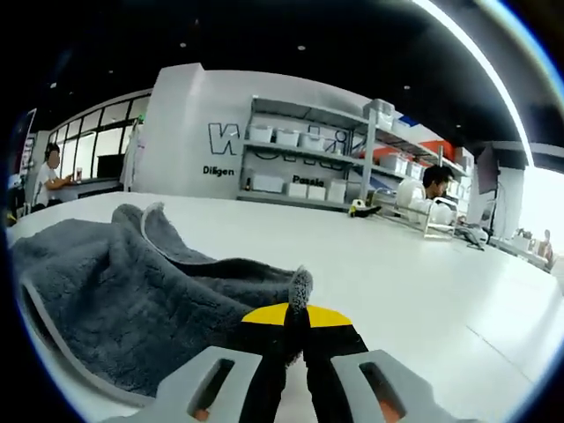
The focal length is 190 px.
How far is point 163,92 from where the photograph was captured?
1.748m

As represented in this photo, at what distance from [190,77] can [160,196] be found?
235.6 cm

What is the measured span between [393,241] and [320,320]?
51.9 centimetres

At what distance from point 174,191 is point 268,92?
6.465 ft

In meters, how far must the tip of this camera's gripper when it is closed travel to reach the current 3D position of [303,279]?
0.013

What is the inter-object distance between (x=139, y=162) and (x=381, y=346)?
303.3 centimetres

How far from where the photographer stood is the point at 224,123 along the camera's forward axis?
227.6 cm

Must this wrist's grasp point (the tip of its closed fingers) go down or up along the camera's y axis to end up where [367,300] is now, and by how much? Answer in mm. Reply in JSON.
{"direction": "down", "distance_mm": 45}

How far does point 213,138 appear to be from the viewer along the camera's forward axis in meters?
2.299

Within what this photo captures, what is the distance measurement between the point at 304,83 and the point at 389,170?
1838 mm

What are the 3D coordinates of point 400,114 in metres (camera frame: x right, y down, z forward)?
(2.077, -2.044, 2.729)

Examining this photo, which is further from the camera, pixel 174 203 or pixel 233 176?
pixel 233 176

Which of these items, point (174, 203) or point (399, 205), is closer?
point (174, 203)

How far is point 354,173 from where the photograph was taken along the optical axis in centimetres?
269.9

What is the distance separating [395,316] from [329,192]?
7.527ft

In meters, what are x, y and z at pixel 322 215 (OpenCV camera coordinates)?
(0.132, -0.020, 0.807)

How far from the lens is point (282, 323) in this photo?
8.3cm

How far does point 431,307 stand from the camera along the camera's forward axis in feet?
0.588

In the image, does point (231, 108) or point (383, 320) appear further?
point (231, 108)

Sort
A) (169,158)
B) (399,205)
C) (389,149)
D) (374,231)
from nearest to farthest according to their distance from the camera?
(374,231)
(399,205)
(169,158)
(389,149)

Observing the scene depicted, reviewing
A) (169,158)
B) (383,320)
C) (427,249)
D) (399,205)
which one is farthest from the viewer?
(169,158)

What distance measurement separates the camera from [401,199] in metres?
0.803

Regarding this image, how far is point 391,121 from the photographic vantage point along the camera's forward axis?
2091mm

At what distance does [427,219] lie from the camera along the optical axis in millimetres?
586

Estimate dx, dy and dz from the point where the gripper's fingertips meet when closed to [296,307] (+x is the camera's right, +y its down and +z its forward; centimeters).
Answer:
(-0.9, 0.0, -1.9)

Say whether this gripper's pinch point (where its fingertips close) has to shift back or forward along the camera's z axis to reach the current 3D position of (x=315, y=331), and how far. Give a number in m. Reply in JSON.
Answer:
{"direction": "back", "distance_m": 0.050}

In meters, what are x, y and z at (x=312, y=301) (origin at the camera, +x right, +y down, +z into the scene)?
(0.022, 0.092, 0.195)
